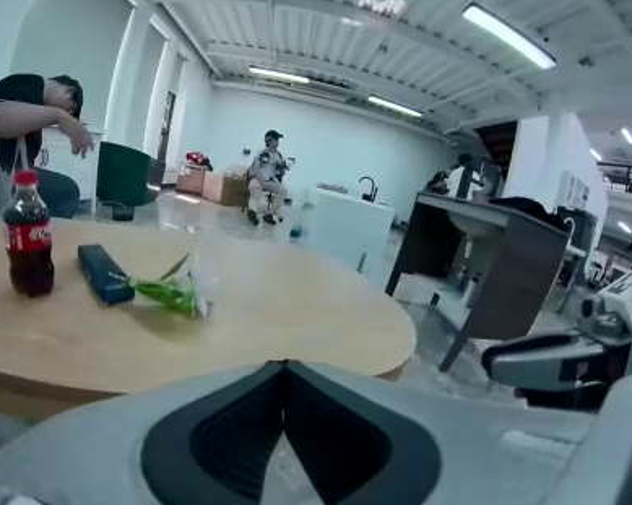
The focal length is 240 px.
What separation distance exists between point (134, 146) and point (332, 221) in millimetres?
3143

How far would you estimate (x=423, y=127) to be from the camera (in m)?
4.74

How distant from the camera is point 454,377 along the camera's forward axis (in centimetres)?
103.0

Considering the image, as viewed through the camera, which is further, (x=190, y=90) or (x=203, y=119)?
(x=203, y=119)

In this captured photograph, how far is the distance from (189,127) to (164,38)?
1.68 m

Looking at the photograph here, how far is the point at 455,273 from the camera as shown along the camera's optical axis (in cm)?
162.7

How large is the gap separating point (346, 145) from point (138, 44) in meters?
3.91

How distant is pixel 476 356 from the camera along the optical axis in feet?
4.06

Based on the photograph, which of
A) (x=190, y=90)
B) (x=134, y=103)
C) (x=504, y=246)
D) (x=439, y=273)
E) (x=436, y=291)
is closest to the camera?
(x=504, y=246)

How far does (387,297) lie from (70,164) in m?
2.35

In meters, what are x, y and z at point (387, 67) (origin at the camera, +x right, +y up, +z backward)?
(1.309, 3.151, -3.572)

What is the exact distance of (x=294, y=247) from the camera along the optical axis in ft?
2.37

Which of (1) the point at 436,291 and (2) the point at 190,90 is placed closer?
(1) the point at 436,291

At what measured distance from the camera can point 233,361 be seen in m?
0.25

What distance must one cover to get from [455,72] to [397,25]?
57.27 inches

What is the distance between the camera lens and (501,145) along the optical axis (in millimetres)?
4386

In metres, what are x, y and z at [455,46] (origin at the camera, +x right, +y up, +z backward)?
(1.901, 2.626, -2.422)

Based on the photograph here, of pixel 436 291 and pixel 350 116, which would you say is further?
pixel 350 116

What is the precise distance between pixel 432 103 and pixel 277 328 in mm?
5419

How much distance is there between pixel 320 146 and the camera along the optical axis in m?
4.64

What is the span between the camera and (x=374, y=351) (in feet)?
1.10

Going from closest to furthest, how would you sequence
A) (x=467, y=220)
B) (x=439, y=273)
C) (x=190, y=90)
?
(x=467, y=220)
(x=439, y=273)
(x=190, y=90)

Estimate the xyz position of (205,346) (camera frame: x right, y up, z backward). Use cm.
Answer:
(-12.4, -11.0, -25.5)
